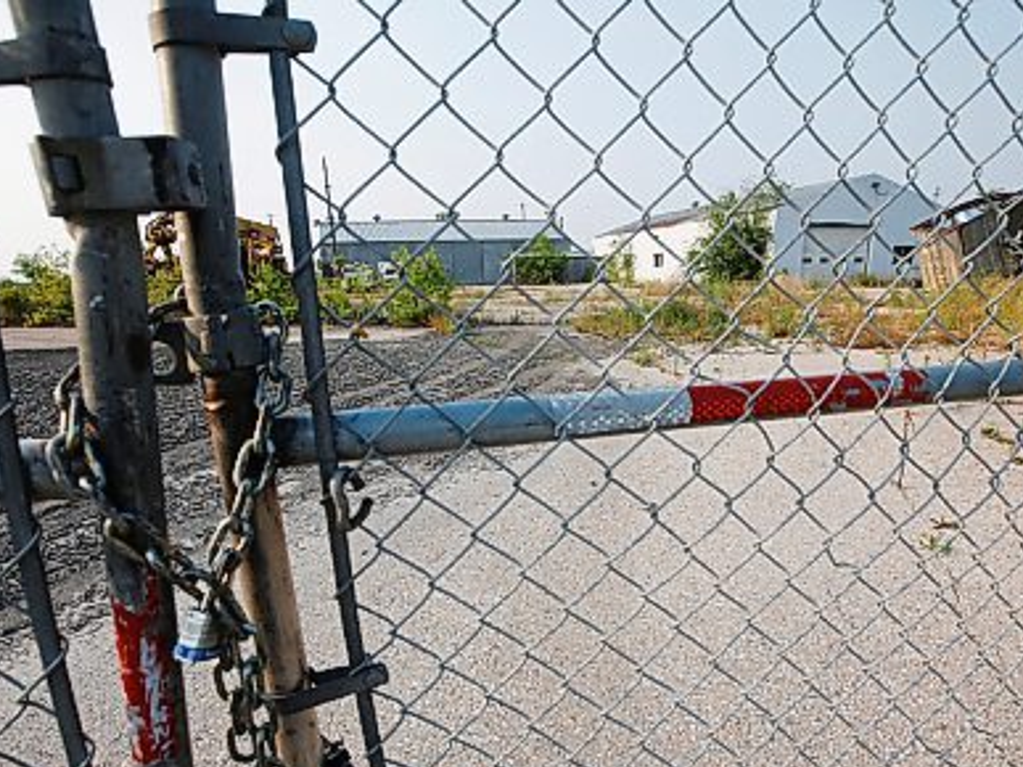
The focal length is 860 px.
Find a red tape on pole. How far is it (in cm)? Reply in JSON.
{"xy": [804, 395], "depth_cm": 96.6}
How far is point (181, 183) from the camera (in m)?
0.667
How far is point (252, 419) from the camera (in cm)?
74.9
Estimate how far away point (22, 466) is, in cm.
72.8
